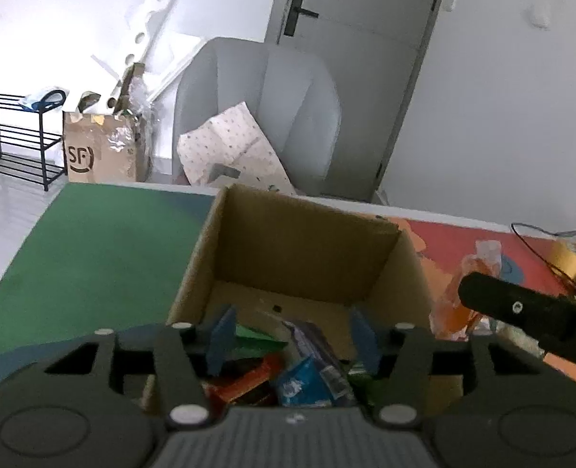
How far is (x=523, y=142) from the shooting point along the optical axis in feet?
3.487

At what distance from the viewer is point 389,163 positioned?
82.23 inches

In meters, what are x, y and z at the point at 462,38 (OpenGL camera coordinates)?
(0.851, 0.954, -1.402)

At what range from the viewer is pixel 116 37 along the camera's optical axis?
145.5cm

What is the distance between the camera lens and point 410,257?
262 mm

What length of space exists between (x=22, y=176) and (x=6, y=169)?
0.167 meters

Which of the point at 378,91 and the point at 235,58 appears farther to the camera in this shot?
the point at 378,91

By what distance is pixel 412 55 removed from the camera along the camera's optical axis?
1.747m

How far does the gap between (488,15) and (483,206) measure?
88.2 cm

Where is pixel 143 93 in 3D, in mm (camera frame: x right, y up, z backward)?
(-681, 658, -1490)

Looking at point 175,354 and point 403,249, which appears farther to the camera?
point 403,249

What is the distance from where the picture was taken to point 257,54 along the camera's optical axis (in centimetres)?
96.5

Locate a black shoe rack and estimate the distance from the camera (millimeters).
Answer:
(15, 134), 1628 millimeters

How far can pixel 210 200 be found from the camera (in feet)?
1.482

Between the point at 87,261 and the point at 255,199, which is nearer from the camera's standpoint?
the point at 255,199

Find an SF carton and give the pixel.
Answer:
[106,149]

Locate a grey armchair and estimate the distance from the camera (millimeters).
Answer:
(259, 107), 1006 millimeters

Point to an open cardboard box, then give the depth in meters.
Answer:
(308, 240), 0.300 meters

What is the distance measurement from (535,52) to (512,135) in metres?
0.348

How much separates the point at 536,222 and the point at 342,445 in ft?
4.133

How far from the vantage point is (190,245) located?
372 millimetres
